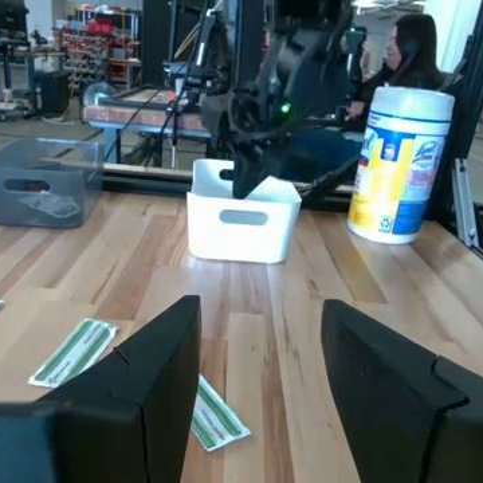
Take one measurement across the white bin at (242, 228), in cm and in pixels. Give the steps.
Real size ≈ 12.9 cm
Opposite edges: (188, 207), (297, 216)
Size in the image = √((297 - 188)² + (216 - 207)²) = 109 px
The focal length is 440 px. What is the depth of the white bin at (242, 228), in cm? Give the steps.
Distance = focal length × real size / size in the image = 440 × 12.9 / 109 = 52.1 cm
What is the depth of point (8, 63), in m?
4.51
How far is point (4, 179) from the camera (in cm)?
53.5
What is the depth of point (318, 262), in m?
0.57
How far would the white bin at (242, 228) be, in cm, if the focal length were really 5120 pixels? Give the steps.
Distance = focal length × real size / size in the image = 5120 × 12.9 / 109 = 605.9 cm
